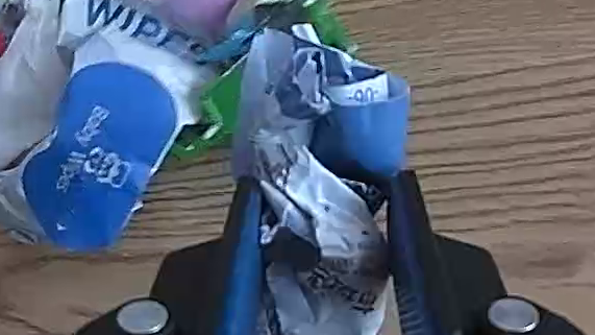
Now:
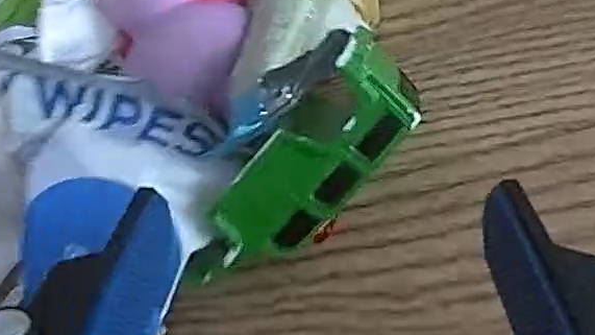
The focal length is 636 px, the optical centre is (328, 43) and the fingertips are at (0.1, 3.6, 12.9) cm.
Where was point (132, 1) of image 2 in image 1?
out of view
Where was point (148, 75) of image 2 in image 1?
[169, 6]
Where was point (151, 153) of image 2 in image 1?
[166, 56]
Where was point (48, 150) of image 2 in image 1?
[89, 44]
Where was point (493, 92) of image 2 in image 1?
[404, 54]
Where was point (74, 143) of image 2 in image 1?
[110, 41]
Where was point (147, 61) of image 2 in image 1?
out of view
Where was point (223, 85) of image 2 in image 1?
[221, 21]
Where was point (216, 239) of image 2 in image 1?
[202, 118]
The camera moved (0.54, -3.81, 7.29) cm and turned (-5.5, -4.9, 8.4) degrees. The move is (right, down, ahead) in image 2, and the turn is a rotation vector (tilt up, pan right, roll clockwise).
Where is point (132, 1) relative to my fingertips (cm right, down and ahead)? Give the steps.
Match in image 1: out of view, so can't triangulate
Estimated depth ≈ 17.9 cm
Right of the camera ≈ -5.7 cm
Down from the camera ≈ -1.2 cm
Offset = (right, down, depth) - fingertips = (-5.7, -1.2, 17.9) - (0.1, 3.6, 12.9) = (-5.8, -4.8, 5.0) cm
If I closed now, would that point be between the fingertips? no
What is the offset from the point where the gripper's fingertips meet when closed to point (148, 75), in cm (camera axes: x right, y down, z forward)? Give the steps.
Match in image 1: (169, 6)
Lens distortion: small
Corrected for the turn = (169, 6) rotated by (5.5, 4.9, -8.4) degrees = (216, -35)
Shift in y = -35 - 75 = -110 px
Pixels from centre = -35 - 43 = -78 px
Depth = (focal length * move down - pixels from centre * move ahead) / shift = (636 * (-3.81) - (-78) * 7.29) / (-110) = (-2423.16 - (-568.62)) / (-110) = -1854.54 / (-110) = 16.9 cm
Right of the camera ≈ -4.9 cm
Down from the camera ≈ 0.9 cm
Offset = (right, down, depth) - fingertips = (-4.9, 0.9, 16.9) - (0.1, 3.6, 12.9) = (-5.0, -2.7, 4.0) cm
If I closed now, would that point be between the fingertips? no
